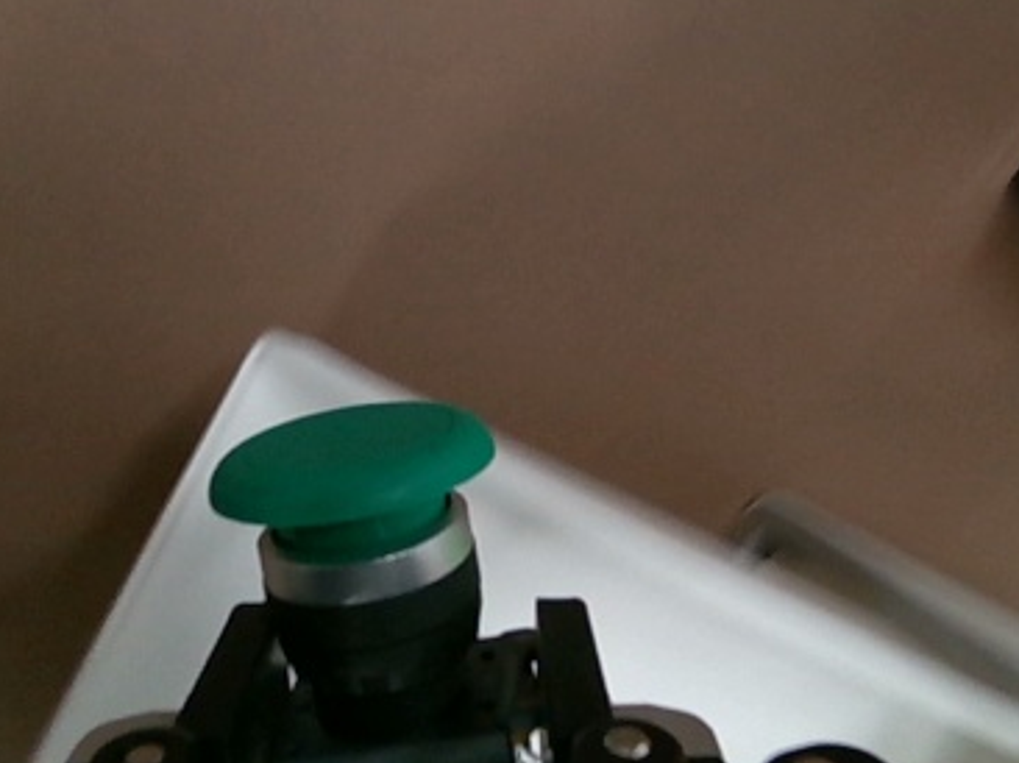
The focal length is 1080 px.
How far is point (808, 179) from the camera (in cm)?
35.2
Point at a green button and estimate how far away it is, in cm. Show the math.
Location: (352, 483)
Endpoints: (214, 507), (489, 461)
Size in the image = sqrt((489 - 214)^2 + (507 - 461)^2) = 279 px
Actual size: about 3.6 cm
Depth = focal length * actual size / size in the image = 1080 * 3.6 / 279 = 13.9 cm
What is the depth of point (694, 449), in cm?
35.7
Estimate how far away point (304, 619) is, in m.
0.137
